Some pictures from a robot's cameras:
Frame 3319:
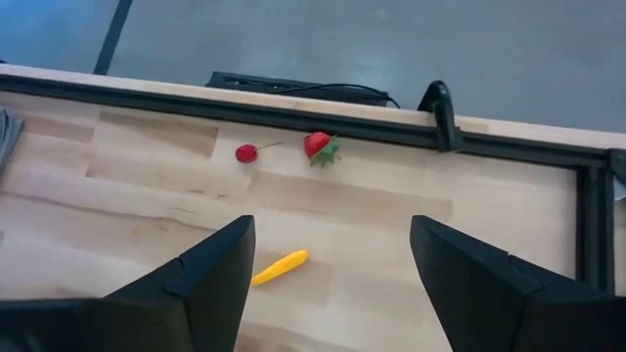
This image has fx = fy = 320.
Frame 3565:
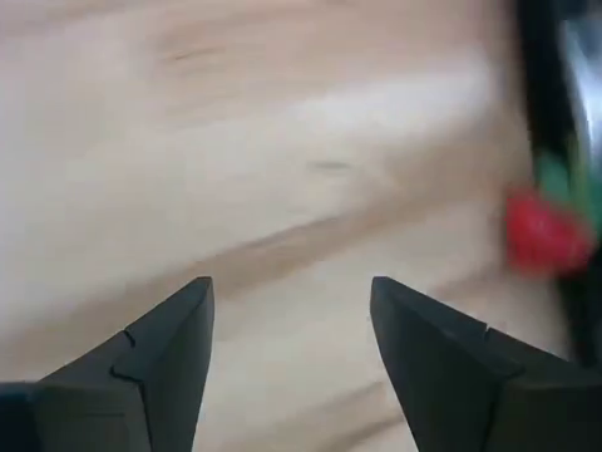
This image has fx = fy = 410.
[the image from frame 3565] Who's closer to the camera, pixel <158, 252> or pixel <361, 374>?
pixel <158, 252>
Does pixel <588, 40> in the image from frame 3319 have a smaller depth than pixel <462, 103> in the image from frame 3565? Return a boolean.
false
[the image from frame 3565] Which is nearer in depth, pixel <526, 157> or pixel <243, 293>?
pixel <243, 293>
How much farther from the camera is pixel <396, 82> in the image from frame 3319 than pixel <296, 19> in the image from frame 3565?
111.1 centimetres
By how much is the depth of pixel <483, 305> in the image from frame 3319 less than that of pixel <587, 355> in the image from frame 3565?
13.0 centimetres
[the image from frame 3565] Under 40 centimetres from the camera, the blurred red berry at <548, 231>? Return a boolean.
true
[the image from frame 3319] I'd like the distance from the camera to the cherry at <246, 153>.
36.4 centimetres
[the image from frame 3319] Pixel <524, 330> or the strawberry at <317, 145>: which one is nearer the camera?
pixel <524, 330>
